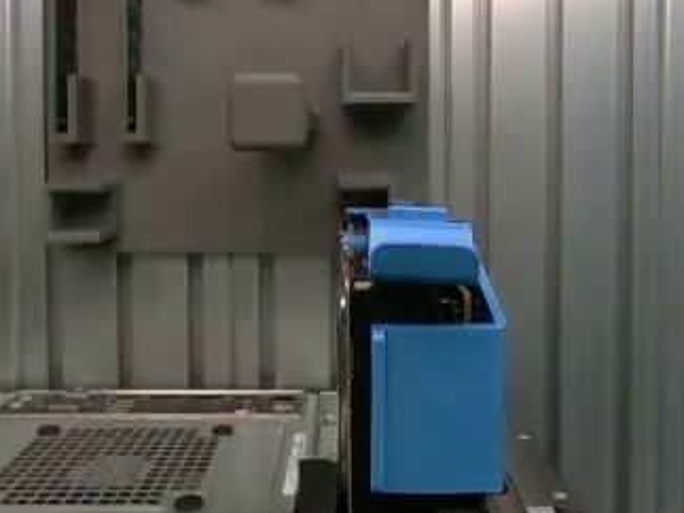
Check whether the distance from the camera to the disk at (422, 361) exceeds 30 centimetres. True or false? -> False
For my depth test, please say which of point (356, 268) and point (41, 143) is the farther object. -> Point (41, 143)
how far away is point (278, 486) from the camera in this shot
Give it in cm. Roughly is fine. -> 34 centimetres
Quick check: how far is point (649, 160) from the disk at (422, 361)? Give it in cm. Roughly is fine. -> 38 centimetres
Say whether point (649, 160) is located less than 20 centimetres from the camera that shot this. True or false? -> False
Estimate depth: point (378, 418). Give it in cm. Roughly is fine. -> 12 centimetres
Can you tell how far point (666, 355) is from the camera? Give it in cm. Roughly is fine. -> 47 centimetres
